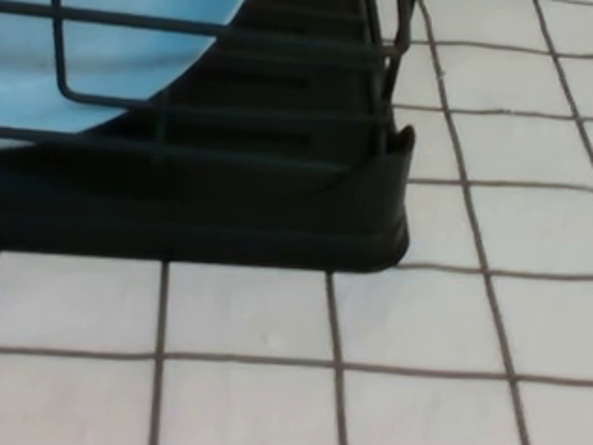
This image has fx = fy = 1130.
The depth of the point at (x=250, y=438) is 12.0 inches.
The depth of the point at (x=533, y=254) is 14.7 inches.
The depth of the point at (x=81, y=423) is 11.8 inches.
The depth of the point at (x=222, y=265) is 13.7 inches.
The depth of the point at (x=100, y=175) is 13.6 inches.
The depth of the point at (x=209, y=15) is 13.4 inches.
